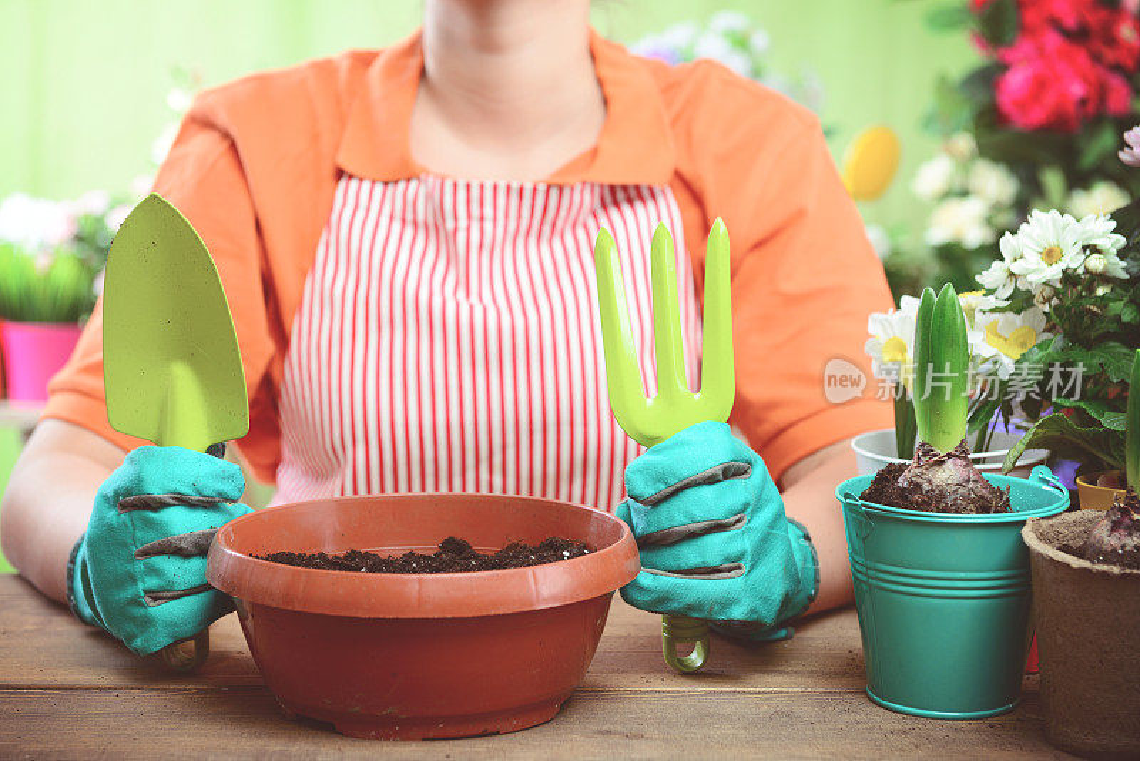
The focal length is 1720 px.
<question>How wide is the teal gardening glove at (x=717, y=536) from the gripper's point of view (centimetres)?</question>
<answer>10.3 centimetres</answer>
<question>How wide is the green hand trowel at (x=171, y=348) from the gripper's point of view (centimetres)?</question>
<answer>7.5 centimetres</answer>
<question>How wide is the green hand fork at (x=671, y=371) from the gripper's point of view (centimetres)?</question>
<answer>6.9 centimetres</answer>
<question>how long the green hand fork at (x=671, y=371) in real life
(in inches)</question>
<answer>9.8 inches</answer>
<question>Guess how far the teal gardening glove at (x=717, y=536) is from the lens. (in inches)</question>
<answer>37.6 inches</answer>
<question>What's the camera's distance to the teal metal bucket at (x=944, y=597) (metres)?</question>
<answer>0.912 metres</answer>
